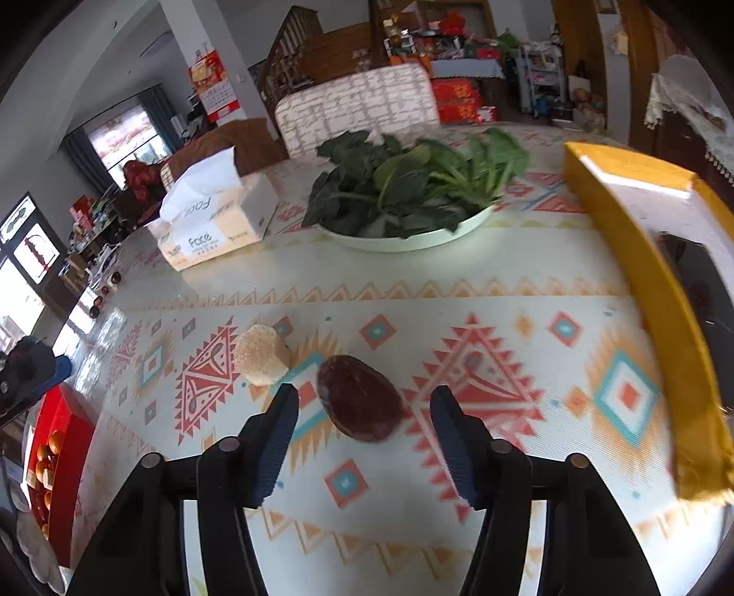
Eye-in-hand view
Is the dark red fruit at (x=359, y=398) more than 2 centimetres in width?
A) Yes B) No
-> A
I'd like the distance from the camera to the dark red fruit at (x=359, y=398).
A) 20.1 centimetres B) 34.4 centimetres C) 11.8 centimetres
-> C
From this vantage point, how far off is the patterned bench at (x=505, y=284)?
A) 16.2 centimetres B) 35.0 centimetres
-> A
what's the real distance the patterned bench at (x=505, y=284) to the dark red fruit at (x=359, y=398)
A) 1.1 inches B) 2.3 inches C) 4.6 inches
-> C
